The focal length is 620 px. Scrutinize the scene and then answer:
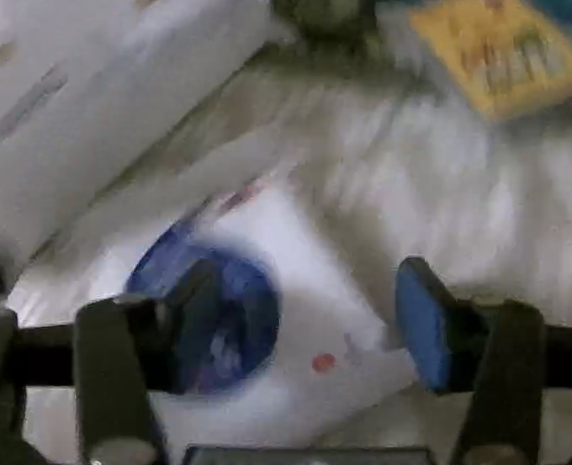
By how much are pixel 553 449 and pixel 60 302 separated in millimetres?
157

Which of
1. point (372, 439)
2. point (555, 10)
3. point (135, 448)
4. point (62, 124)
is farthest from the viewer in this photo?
point (555, 10)

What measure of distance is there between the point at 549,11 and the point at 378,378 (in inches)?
7.02

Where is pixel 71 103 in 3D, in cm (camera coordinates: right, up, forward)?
(-7.4, 4.2, 20.5)

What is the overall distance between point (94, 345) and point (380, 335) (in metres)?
0.082

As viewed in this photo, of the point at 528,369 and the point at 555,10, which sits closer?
the point at 528,369

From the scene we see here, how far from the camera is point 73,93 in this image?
0.672ft

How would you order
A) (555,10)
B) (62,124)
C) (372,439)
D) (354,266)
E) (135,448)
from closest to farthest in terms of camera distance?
(135,448) → (372,439) → (354,266) → (62,124) → (555,10)

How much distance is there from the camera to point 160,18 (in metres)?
0.224

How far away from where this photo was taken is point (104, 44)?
0.210 m

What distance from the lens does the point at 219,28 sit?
0.248m

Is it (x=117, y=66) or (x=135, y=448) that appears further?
(x=117, y=66)

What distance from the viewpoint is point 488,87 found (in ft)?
0.656

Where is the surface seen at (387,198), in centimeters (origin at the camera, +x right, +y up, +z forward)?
(3.1, 1.0, 19.3)

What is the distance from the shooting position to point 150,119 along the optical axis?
23.5 centimetres

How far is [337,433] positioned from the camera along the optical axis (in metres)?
0.147

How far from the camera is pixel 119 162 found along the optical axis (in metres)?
0.231

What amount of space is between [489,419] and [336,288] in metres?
0.080

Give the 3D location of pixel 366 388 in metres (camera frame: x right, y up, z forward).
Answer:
(0.019, -0.037, 0.146)

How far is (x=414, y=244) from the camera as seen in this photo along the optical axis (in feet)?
0.587

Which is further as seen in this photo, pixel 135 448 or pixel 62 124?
pixel 62 124

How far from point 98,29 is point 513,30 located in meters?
0.152

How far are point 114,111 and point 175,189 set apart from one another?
0.036 m
